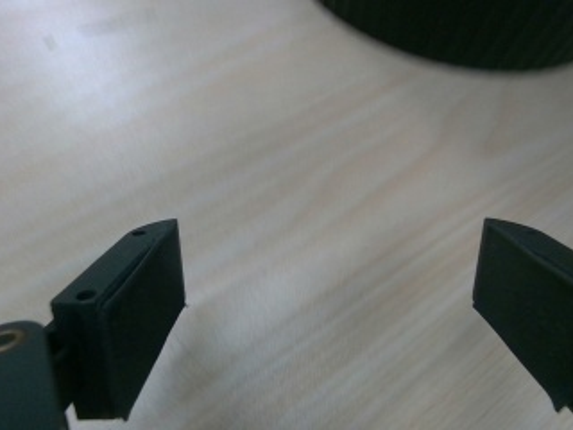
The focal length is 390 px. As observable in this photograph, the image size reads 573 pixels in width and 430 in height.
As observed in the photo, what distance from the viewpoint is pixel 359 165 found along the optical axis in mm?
156

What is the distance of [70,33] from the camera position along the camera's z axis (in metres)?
0.18

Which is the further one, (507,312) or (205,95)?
(205,95)

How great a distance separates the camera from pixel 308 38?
0.19m

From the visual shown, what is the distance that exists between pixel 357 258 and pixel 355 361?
0.112ft

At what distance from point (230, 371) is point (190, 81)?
123 mm

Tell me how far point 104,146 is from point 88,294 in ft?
0.34

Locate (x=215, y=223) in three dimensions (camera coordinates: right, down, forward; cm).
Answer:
(-2.5, 0.3, 14.0)

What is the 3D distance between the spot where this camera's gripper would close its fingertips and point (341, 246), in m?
0.03

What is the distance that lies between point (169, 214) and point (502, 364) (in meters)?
0.12

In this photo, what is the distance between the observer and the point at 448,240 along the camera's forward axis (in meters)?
0.14

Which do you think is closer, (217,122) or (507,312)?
(507,312)

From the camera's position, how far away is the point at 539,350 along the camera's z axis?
75 mm

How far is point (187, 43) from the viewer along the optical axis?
0.19 metres

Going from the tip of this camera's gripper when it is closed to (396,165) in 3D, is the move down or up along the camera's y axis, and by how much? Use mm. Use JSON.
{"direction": "up", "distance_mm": 28}

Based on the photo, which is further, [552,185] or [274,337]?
[552,185]

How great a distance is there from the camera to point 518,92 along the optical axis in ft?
0.60

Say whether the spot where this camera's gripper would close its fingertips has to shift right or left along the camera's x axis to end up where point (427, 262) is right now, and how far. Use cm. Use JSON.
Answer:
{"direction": "right", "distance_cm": 3.6}

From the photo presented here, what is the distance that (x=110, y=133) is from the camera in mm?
156

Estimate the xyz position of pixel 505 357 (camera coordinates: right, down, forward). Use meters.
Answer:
(0.071, 0.046, 0.121)

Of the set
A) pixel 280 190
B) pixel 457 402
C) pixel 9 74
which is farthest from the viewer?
pixel 9 74

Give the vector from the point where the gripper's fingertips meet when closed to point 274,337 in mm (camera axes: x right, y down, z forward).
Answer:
(-17, 31, 8)

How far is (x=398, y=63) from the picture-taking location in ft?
0.62

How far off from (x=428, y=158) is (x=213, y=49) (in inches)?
4.39

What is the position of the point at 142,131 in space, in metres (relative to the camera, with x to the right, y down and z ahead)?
(-0.058, -0.033, 0.158)

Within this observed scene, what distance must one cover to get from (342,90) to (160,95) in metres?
0.08

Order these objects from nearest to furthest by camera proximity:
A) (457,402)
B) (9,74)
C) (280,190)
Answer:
(457,402), (280,190), (9,74)
